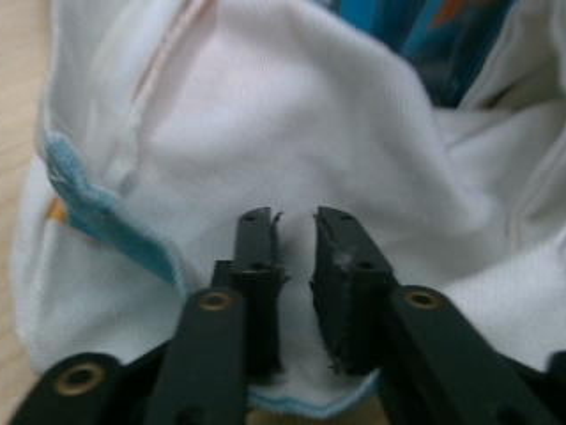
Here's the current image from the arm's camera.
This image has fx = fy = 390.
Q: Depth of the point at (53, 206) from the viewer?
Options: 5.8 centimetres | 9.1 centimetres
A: 9.1 centimetres
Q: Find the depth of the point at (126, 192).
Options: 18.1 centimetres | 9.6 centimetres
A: 9.6 centimetres
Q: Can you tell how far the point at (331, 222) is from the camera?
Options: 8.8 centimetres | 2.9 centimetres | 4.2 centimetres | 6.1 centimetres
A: 8.8 centimetres
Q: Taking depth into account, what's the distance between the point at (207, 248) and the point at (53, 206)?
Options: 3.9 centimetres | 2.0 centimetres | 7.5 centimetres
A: 3.9 centimetres
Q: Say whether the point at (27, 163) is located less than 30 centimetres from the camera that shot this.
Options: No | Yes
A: Yes
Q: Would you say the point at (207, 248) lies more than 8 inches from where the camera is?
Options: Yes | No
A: No
